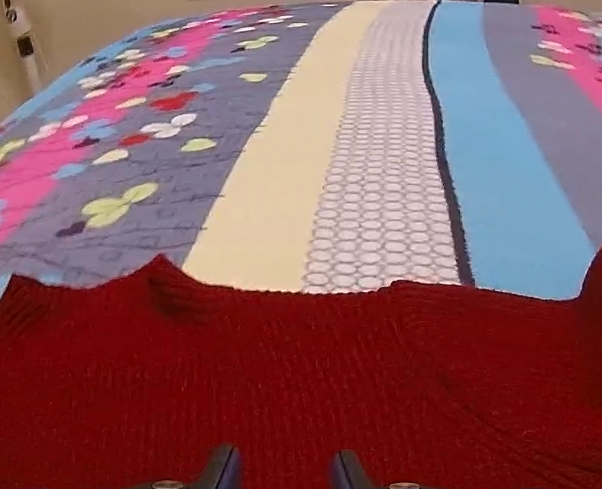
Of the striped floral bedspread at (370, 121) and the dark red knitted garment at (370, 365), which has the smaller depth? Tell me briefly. the dark red knitted garment
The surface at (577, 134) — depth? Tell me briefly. Close to 55.2 cm.
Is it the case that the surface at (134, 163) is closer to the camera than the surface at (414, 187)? no
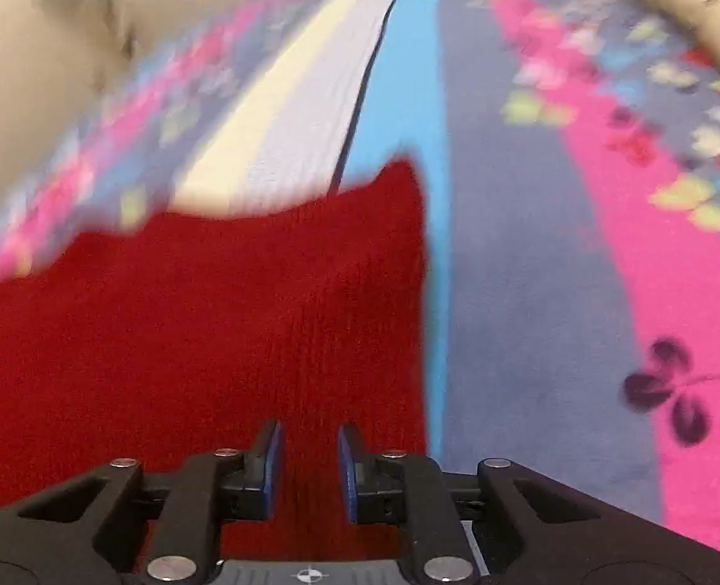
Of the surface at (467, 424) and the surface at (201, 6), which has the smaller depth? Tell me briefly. the surface at (467, 424)
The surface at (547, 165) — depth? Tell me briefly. Close to 37.0 cm.
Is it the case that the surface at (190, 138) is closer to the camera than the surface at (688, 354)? no
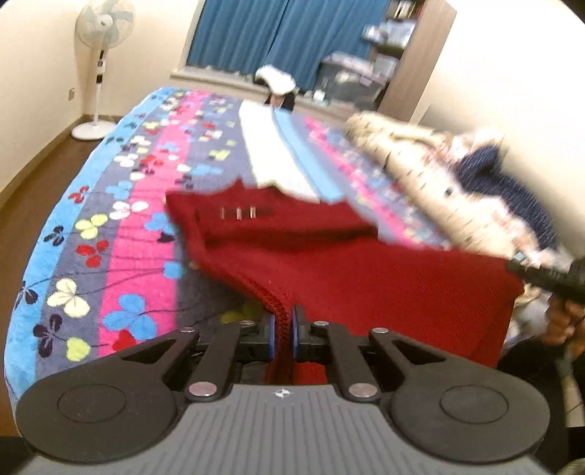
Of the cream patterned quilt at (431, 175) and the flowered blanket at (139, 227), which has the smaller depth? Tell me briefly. the flowered blanket
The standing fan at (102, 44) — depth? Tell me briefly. Close to 112.2 cm.
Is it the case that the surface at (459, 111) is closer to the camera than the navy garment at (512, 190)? no
